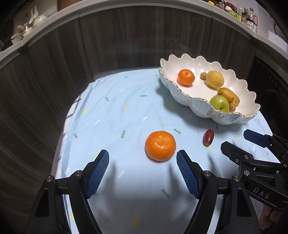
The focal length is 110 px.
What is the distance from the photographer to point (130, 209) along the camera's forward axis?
0.114 metres

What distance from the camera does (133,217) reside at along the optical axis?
0.351 feet

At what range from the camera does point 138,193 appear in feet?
0.427

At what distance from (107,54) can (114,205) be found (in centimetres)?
52.0

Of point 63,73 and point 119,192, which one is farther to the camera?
point 63,73

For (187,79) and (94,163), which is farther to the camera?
(187,79)

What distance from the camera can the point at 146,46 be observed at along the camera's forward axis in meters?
0.402

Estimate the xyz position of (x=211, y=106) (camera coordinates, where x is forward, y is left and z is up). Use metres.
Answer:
(0.143, -0.104, 0.023)

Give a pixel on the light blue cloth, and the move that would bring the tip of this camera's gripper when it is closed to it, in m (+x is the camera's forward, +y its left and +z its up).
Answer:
[115, 107], offset (0.105, 0.059, 0.066)

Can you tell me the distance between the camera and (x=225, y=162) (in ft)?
0.486

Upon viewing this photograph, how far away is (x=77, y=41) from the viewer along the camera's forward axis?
0.322 meters

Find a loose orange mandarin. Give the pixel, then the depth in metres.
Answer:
(160,146), 0.144 metres

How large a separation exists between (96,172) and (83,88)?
1.878 feet

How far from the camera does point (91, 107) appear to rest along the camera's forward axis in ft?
0.773

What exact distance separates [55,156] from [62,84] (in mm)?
481

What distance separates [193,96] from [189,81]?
0.143 ft

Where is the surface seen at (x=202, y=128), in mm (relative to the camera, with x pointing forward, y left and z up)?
(198, -119, -11)

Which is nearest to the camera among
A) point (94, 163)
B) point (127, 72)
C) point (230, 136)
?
point (94, 163)

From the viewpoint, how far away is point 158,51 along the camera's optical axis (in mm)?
422
